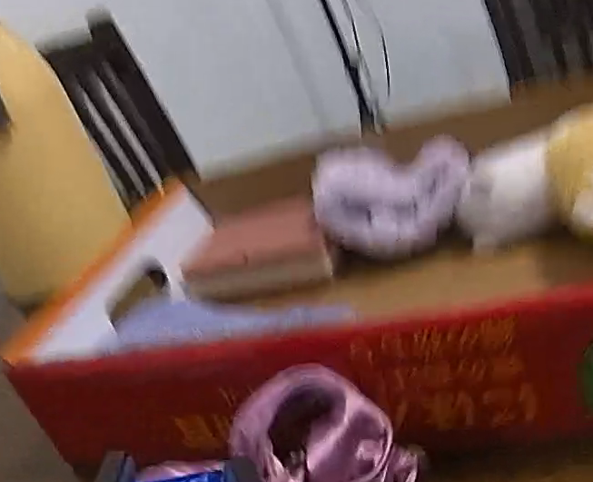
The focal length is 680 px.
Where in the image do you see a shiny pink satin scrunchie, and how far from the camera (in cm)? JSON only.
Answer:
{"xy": [312, 449], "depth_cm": 21.2}

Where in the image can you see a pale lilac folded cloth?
[222,322]

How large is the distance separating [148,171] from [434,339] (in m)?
1.028

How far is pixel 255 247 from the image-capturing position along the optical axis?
1.385 feet

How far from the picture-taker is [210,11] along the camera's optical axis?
63.75 inches

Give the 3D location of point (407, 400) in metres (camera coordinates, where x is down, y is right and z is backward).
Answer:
(0.057, 0.041, -0.239)

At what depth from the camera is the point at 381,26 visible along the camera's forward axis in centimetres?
185.8

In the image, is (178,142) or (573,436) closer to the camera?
(573,436)

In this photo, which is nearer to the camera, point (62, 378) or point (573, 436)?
point (573, 436)

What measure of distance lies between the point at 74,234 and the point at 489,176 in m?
0.365

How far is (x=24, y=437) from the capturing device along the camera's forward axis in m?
0.376

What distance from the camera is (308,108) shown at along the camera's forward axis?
2.042m

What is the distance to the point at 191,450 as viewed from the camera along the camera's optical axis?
0.291 meters

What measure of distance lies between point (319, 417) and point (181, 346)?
0.067m

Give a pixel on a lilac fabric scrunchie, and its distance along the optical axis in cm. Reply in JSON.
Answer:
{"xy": [390, 195], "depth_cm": 38.8}

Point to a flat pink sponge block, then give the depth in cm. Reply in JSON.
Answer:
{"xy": [258, 254], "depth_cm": 41.0}

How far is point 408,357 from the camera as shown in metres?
0.228

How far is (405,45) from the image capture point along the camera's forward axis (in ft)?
6.126

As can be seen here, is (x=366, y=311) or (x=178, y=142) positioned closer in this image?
(x=366, y=311)

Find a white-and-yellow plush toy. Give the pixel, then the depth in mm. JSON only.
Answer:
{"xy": [571, 186], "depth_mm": 314}

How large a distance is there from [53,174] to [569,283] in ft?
1.383

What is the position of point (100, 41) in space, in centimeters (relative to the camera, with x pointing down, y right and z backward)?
(-36.8, -34.1, -114.6)
